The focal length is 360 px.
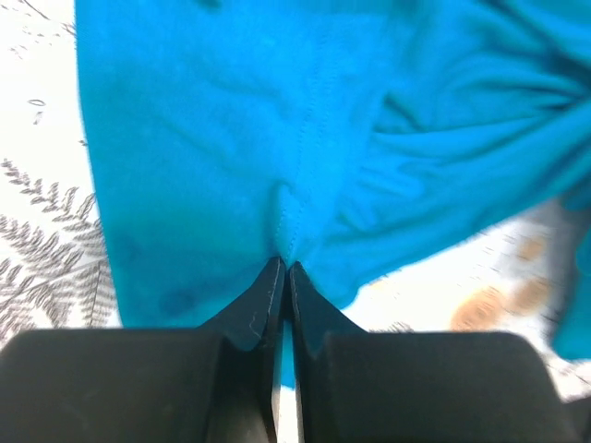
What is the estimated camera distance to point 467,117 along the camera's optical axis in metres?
0.172

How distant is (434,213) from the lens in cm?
18.6

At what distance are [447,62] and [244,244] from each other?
119 millimetres

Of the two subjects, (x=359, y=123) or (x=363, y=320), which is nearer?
(x=359, y=123)

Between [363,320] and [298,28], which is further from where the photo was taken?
[363,320]

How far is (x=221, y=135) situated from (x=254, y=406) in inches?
4.41

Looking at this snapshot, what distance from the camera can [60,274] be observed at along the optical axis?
0.155m

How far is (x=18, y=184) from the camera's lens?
138 millimetres

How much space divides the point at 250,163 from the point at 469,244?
0.448 feet

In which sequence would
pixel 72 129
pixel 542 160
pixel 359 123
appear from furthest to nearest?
pixel 542 160, pixel 359 123, pixel 72 129

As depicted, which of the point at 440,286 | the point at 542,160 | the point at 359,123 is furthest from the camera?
the point at 440,286

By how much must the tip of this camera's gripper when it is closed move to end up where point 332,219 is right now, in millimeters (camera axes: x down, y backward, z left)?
(-21, -22, -22)

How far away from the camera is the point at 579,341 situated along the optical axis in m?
0.255

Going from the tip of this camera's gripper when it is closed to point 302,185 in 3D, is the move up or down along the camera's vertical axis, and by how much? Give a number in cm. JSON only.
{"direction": "up", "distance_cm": 3.5}

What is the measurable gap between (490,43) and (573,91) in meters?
0.052

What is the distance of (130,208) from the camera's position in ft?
0.492

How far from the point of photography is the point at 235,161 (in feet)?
0.494

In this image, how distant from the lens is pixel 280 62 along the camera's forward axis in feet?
0.459

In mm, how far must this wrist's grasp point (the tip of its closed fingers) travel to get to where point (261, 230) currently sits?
23

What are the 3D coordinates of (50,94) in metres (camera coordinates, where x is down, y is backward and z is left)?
(-0.047, -0.130, 0.086)

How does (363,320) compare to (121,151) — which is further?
(363,320)

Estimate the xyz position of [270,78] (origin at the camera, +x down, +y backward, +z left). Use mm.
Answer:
(-57, -141, 7)

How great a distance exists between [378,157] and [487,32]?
69 millimetres

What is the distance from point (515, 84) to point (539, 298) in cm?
15.0

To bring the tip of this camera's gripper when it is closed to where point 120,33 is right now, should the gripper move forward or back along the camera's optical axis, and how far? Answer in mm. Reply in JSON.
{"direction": "back", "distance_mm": 24}

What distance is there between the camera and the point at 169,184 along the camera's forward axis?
14.9 centimetres

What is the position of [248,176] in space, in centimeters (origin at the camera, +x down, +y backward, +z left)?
(-2.0, -15.4, 1.7)
